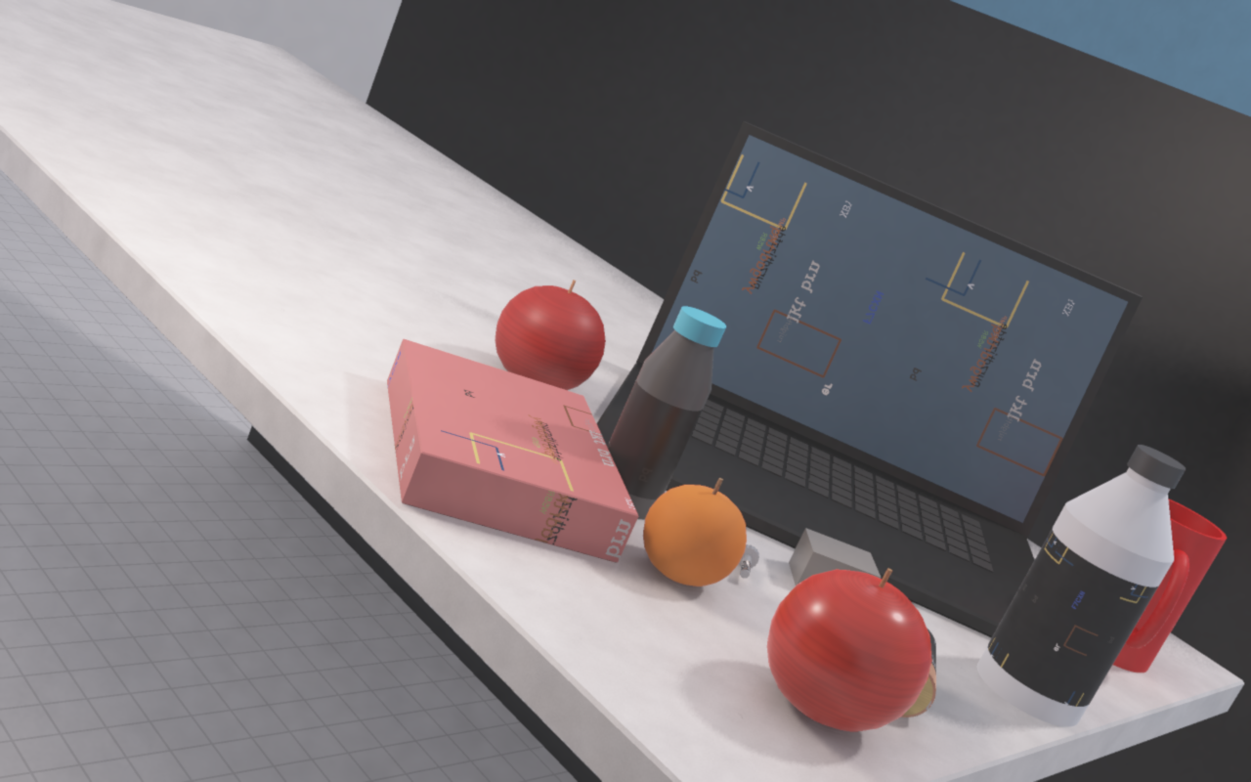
Looking through the camera, the laptop at (x=884, y=372) is about 1.150 metres away.
The distance from the camera to the bottle at (x=665, y=408) comes out to 0.848 metres.
Measured from the camera, the farther of the bolt at (x=749, y=560) and the surface at (x=1213, y=8) is the surface at (x=1213, y=8).
The surface at (x=114, y=248) sits 0.964 metres from the camera.
The range from the camera to the surface at (x=400, y=81) is 2.075 metres.
Of the surface at (x=933, y=412) and the surface at (x=1111, y=396), the one sitting further away is the surface at (x=1111, y=396).
